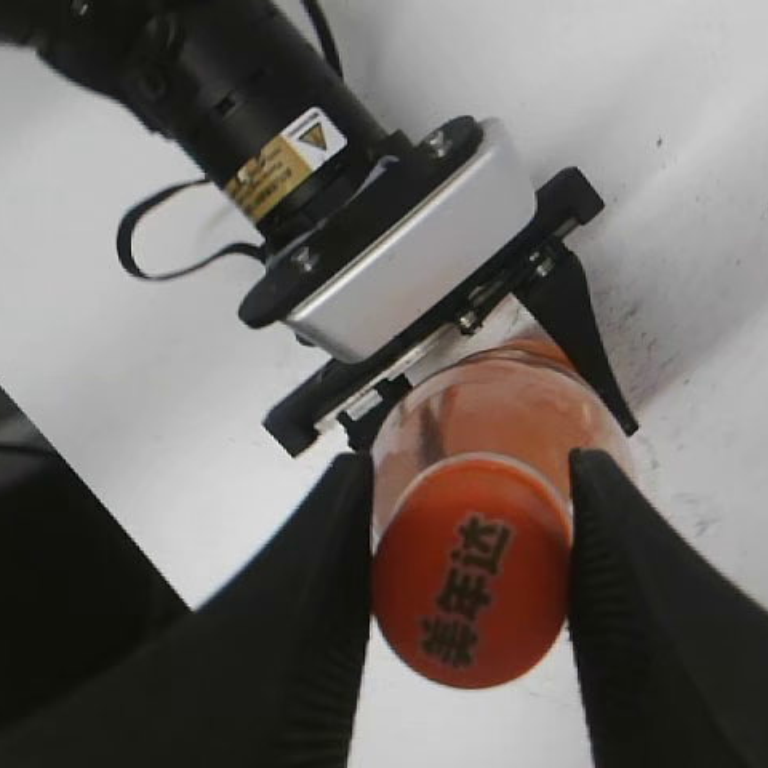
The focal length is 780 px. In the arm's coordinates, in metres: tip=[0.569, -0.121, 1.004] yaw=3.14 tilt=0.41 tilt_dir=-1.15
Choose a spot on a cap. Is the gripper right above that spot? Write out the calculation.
Cap: at (468, 594)
Where the gripper would land: (474, 520)
Error right in the image ≈ 0.002 m
Error up in the image ≈ -0.004 m
Image right, in the arm's axes = (cos(yaw), sin(yaw)) = (cos(3.14), sin(3.14)) = (-1.000, 0.002)
Image up, in the arm's axes = (-sin(yaw), cos(yaw)) = (-0.002, -1.000)
Move = error right · image right + error up · image up = 0.002 · (-1.000, 0.002) + (-0.004) · (-0.002, -1.000) = (-0.002, 0.004) m
Target = tip + move = (0.569, -0.121) + (-0.002, 0.004) = (0.567, -0.117) m
Length of the move = √((-0.002)² + 0.004²) = 0.004 m
Lined up (within 0.02 m)? 0.004 < 0.02, so yes
